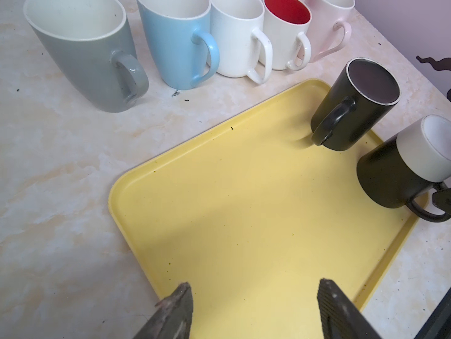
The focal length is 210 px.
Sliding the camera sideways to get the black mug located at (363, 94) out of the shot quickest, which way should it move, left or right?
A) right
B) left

B

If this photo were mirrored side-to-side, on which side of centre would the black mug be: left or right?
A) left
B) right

A

